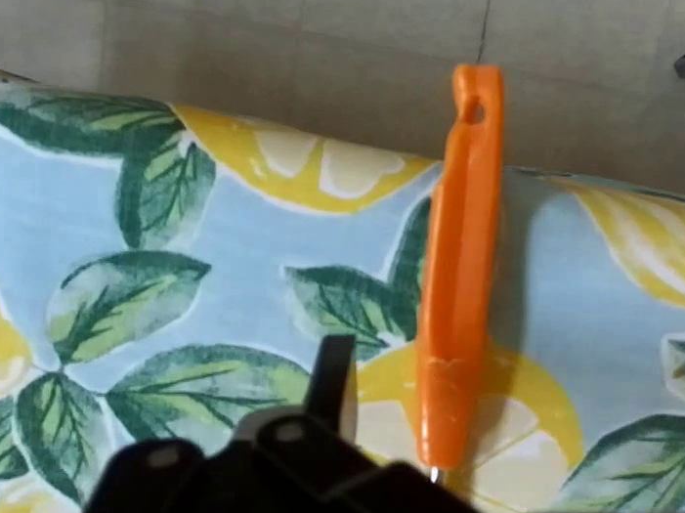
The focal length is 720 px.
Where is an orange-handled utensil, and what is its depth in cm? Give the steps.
Position in the image: (451, 339)
Edge pixels: (424, 269), (490, 276)
Apparent size = √((490 - 424)² + (276 - 269)²) = 66 px
Physical size ≈ 1.6 cm
Distance = focal length × physical size / apparent size = 720 × 1.6 / 66 = 17.5 cm
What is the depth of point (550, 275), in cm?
19.2
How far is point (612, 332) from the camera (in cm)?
19.6
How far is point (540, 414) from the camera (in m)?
0.198
